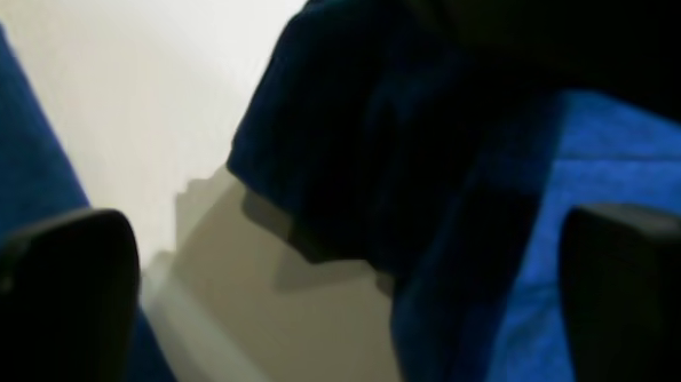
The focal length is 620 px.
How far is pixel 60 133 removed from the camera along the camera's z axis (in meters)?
0.191

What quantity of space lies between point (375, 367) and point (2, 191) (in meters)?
0.117

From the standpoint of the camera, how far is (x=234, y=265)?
0.188m

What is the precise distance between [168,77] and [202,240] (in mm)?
54

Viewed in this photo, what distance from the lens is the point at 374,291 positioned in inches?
7.64

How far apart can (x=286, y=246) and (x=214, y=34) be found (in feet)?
0.244

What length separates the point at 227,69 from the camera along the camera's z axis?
20.9 centimetres

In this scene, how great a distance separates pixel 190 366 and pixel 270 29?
114mm

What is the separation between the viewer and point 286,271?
191 mm

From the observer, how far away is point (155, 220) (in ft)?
0.615

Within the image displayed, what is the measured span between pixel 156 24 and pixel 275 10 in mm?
39

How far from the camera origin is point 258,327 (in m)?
0.184

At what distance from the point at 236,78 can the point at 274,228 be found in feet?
0.169

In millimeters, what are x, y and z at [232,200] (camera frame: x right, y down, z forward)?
(-33, 3, 195)

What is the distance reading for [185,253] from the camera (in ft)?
0.612

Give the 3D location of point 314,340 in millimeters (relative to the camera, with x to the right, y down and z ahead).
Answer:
(-8, 45, 186)

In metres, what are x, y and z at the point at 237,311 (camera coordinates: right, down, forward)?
(-0.030, 0.036, 0.184)

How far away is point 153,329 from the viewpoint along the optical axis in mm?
178
